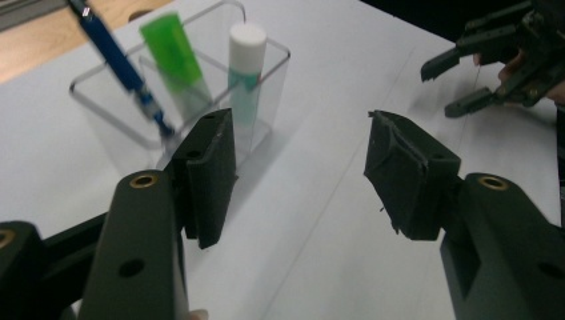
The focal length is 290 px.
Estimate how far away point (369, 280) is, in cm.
21.3
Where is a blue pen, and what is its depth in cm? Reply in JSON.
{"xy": [92, 26], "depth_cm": 12.8}
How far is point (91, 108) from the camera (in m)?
0.137
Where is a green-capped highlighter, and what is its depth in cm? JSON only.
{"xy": [163, 34], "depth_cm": 14.9}
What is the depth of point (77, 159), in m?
0.228
